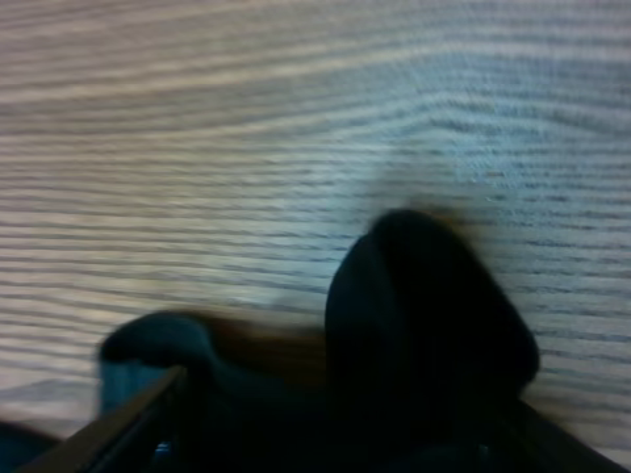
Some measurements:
Q: At what distance from the camera does pixel (145,59) appear? Roughly is fine. Spell it out.
A: Thirteen centimetres.
Q: For this image, is pixel (220,376) less than 8 centimetres away from the camera?
A: No.
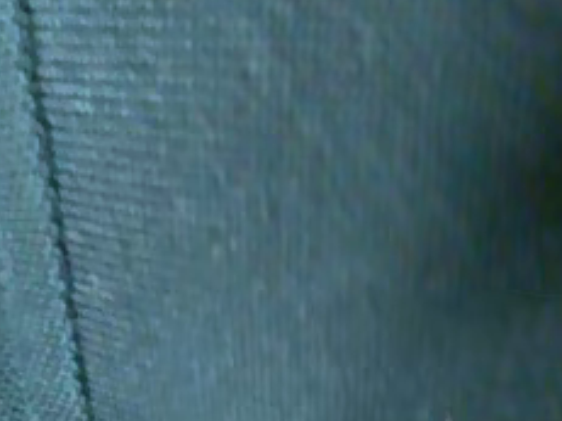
Q: At what distance from the camera does pixel (353,344) appear? Roughly is fine. Spell it out.
A: Eight centimetres.
Q: For this image, is pixel (431,32) less than 3.2 centimetres away from the camera?
A: No.
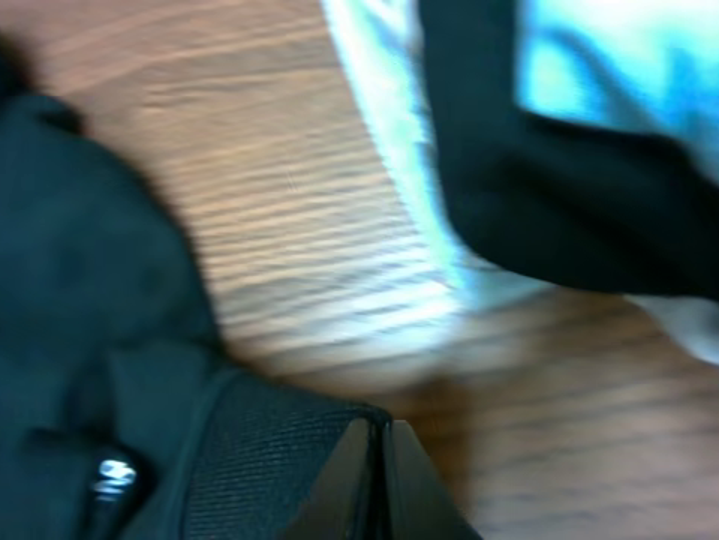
Q: At what distance from the camera does pixel (41,258) appear? Roughly is fine. Spell it out.
A: Twenty-one centimetres.
Q: For this image, is pixel (502,315) less than 37 centimetres away from the camera?
A: Yes.
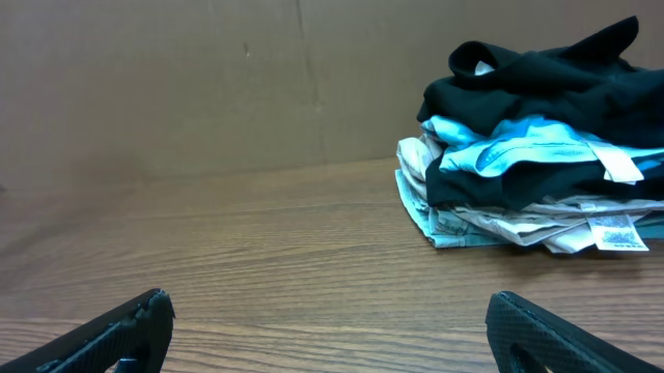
Q: At what distance from the camera does pixel (411,236) appear? Roughly is fine. Spell it out.
A: Forty-one centimetres.
Q: For this image, is pixel (79,313) less than 21 centimetres away from the camera?
A: No.
